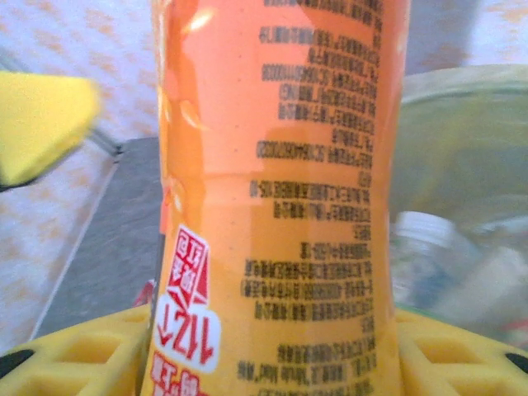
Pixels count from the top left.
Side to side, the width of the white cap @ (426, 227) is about 1.7 cm.
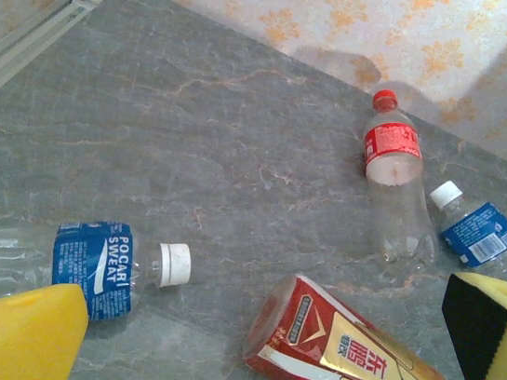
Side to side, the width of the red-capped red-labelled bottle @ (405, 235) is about 5.8 cm.
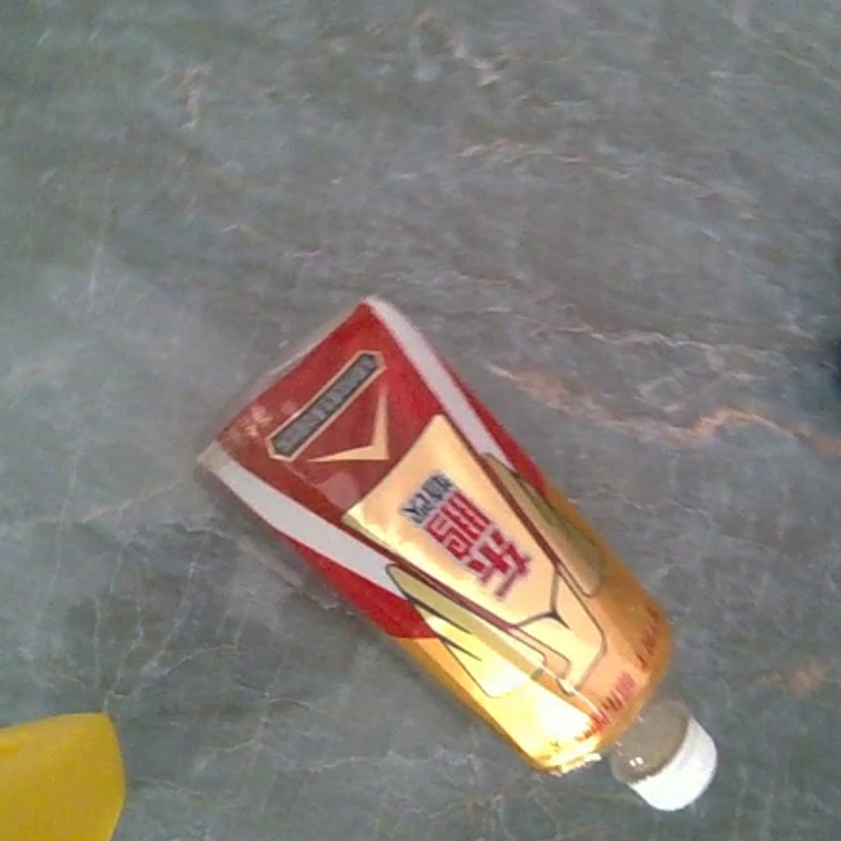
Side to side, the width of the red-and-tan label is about 6.1 cm.
